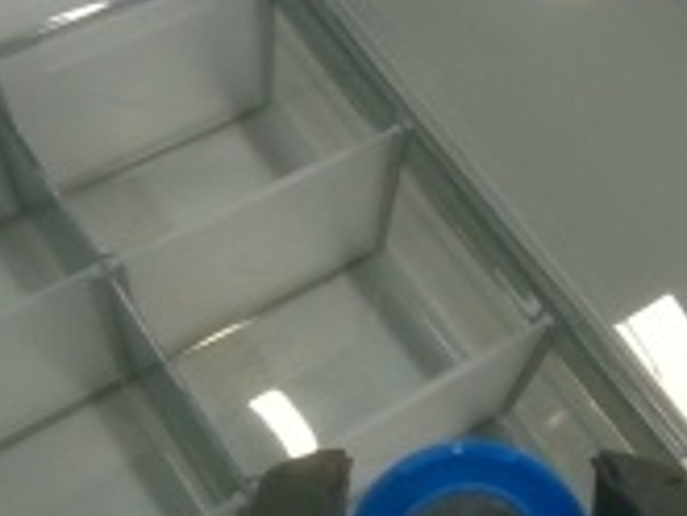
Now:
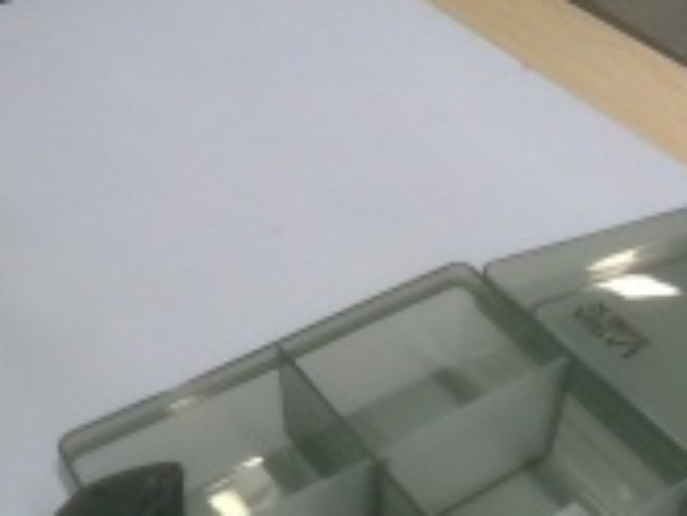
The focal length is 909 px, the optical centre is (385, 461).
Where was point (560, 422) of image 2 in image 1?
[275, 55]
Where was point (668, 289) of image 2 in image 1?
out of view
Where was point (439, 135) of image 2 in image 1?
out of view
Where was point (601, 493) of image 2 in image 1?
[328, 159]
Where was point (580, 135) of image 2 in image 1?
out of view
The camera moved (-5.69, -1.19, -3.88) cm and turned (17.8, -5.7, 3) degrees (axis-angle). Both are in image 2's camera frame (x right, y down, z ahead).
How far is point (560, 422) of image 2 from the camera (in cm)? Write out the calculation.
Match in image 1: (275, 55)
Lens distortion: small
Corrected for the turn = (275, 55) rotated by (-17.8, 5.7, -3) degrees = (360, 366)
Parallax in x = 360 - 560 = -200 px
Pixels from centre = 360 - 385 = -25 px
Depth = (focal length × move right - pixels from centre × move ahead) / parallax = (909 × (-5.69) - (-25) × (-3.88)) / (-200) = (-5172.21 - 97) / (-200) = -5269.21 / (-200) = 26.3 cm
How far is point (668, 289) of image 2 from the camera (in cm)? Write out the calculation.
Match in image 1: out of view, so can't triangulate
Depth ≈ 31.1 cm
